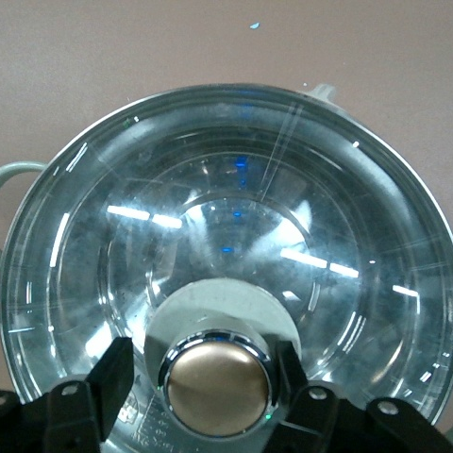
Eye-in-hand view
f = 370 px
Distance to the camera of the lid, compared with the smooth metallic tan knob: farther.
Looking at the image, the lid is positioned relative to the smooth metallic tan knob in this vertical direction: up.
